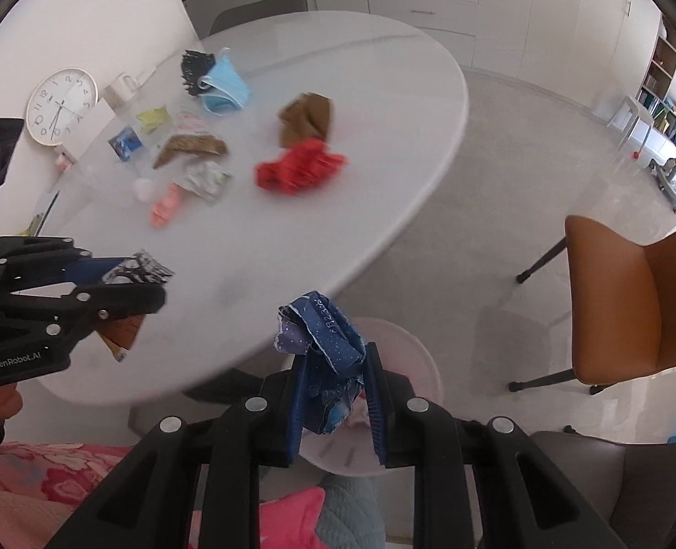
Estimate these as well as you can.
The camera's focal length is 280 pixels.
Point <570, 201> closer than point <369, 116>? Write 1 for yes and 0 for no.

0

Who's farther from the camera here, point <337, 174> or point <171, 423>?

Point <337, 174>

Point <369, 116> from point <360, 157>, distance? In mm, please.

~83 millimetres

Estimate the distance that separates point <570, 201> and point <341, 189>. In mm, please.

~1474 millimetres

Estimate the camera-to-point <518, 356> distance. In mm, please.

~839 millimetres

